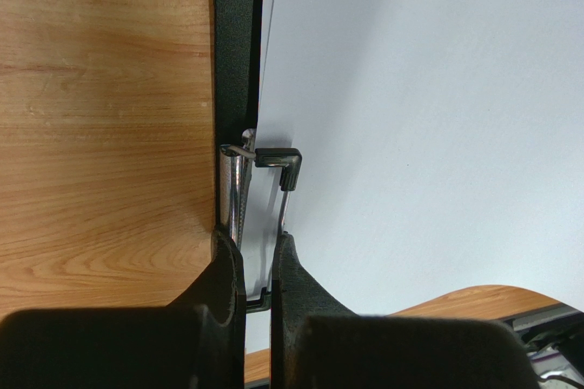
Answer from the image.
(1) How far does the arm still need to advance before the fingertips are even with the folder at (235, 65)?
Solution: 0.7 inches ahead.
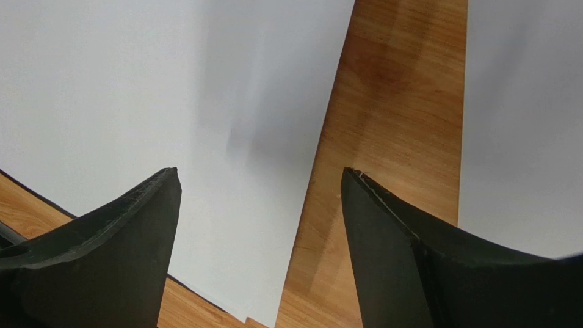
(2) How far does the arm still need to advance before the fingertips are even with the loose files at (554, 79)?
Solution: 0.6 inches ahead.
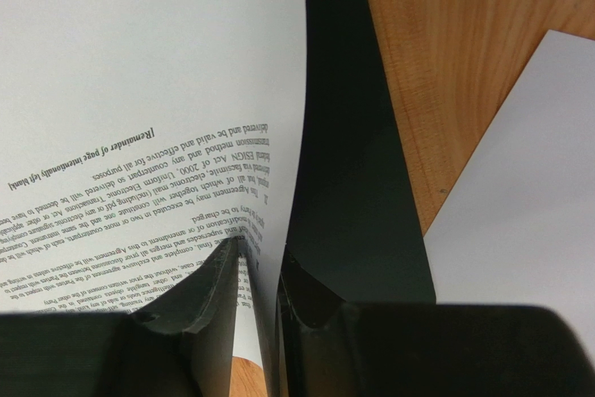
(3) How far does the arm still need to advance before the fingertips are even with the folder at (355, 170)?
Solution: 0.3 inches ahead.
